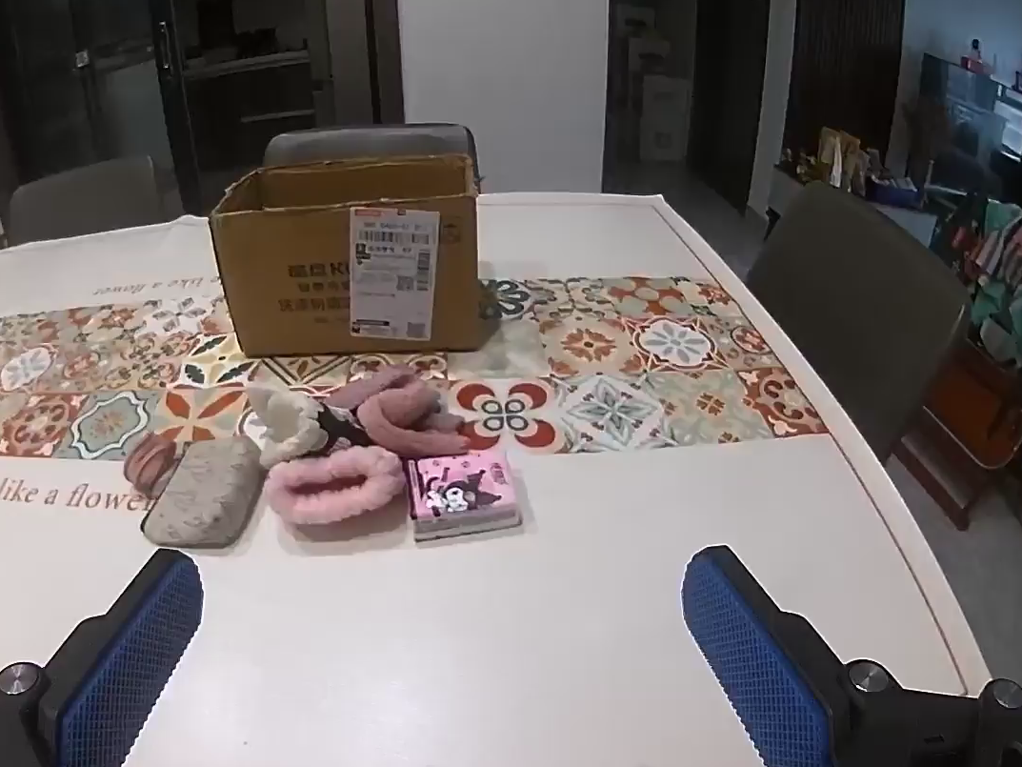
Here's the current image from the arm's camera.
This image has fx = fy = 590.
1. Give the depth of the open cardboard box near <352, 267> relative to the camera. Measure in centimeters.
It's about 49 centimeters away.
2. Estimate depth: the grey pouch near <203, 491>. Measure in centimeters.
It's roughly 39 centimeters from the lens.
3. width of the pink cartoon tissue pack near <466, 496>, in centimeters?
Approximately 7 centimeters.
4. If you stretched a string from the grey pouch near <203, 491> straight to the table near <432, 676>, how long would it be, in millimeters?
Roughly 210 millimeters in a straight line.
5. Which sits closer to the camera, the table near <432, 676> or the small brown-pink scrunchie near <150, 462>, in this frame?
It looks like the table is nearer.
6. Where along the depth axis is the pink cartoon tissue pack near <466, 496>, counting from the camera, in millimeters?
That's 371 millimeters.
